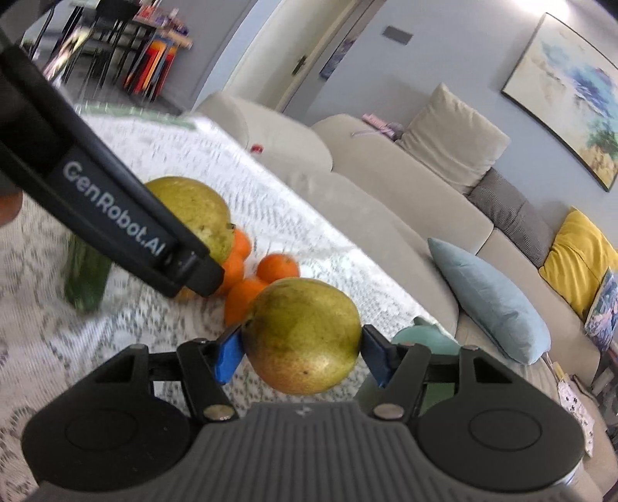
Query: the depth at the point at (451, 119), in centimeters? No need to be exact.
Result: 113
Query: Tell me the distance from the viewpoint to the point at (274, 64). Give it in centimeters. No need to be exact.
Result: 235
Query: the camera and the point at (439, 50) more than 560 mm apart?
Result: yes
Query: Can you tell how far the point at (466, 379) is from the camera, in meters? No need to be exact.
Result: 0.06
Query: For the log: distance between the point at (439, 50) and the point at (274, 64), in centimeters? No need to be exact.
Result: 174
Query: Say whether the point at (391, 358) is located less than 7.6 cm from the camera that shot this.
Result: no
